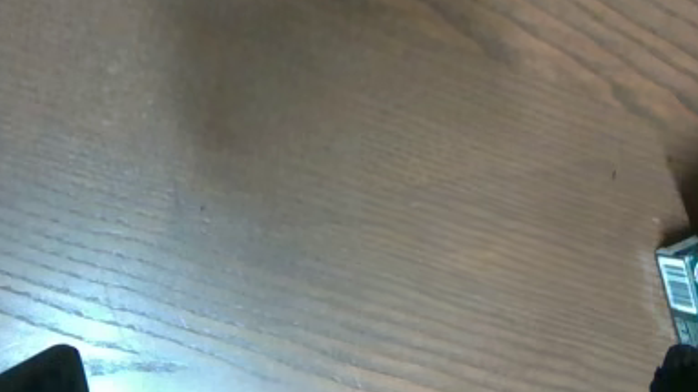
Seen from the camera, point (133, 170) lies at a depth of 0.256 m.
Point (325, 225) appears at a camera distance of 0.280 m.
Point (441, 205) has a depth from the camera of 0.295 m.
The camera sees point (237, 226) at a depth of 0.269 m.
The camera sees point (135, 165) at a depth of 0.256 m.
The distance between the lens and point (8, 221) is 0.244 m.
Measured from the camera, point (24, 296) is 0.247 m away.
